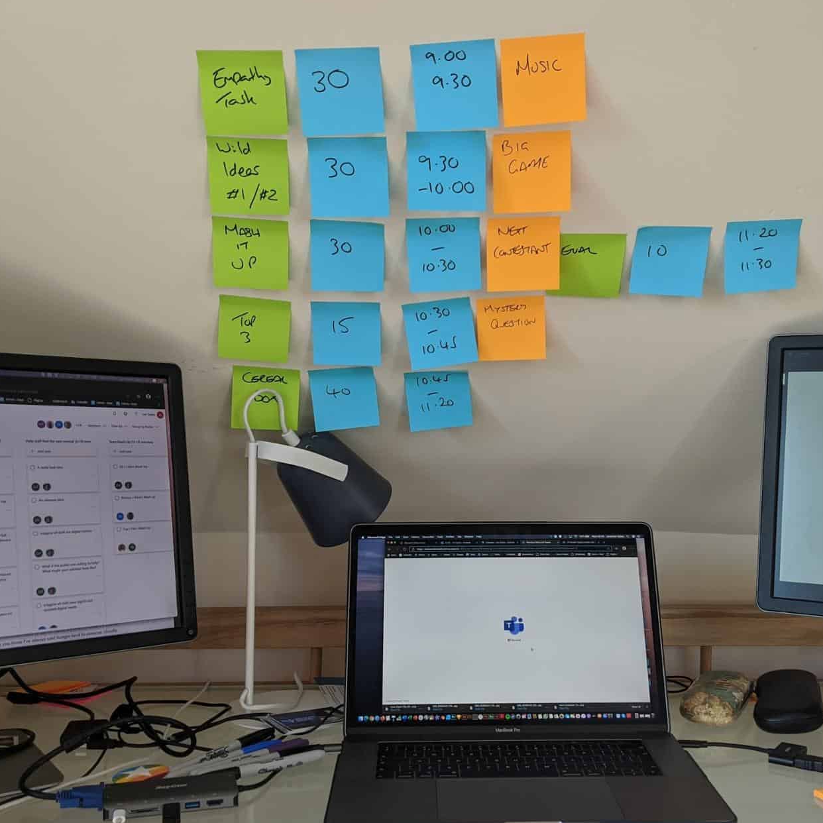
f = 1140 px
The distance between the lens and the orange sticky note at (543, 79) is 101.8 cm.
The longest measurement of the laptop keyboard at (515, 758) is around 24.4 cm.
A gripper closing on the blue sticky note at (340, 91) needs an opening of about 8.2 cm.
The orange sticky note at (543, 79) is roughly 8.2 cm across.
